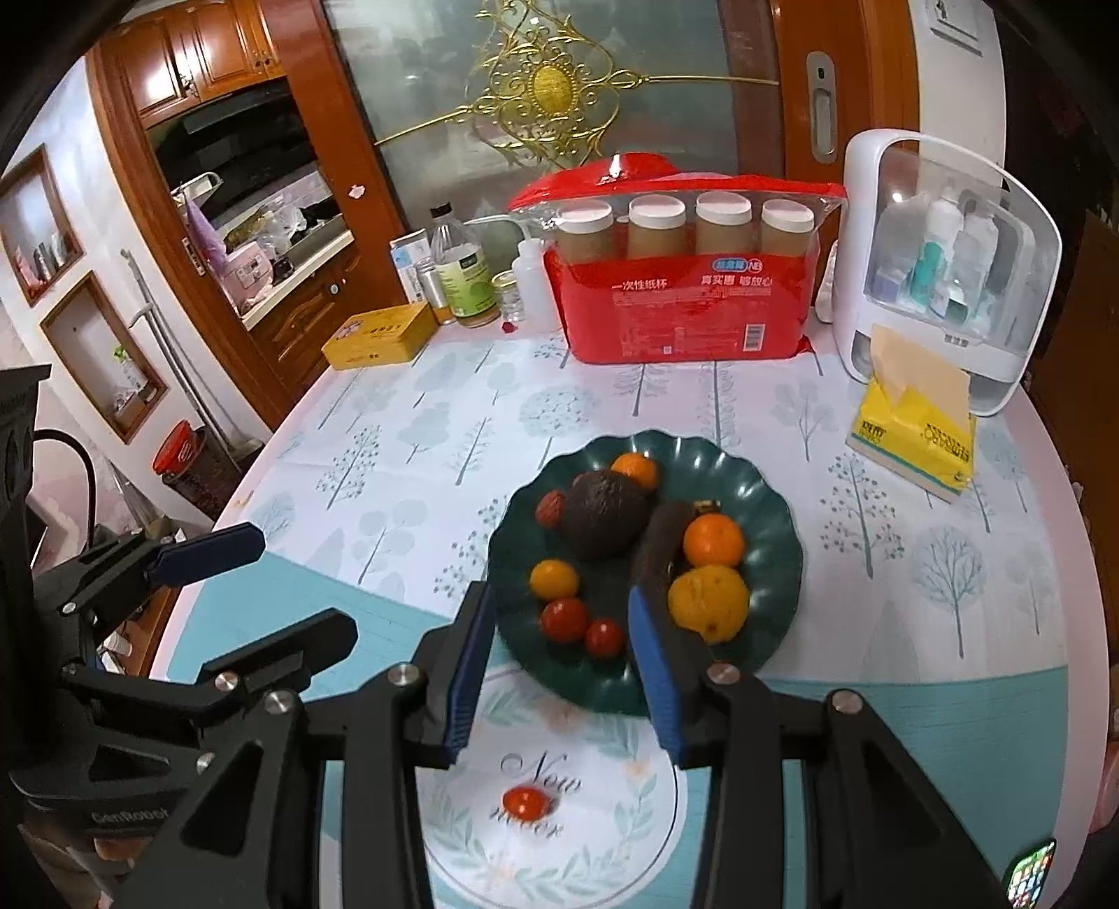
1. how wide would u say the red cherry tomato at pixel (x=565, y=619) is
~3 cm
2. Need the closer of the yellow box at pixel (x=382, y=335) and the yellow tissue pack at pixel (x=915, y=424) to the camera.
The yellow tissue pack
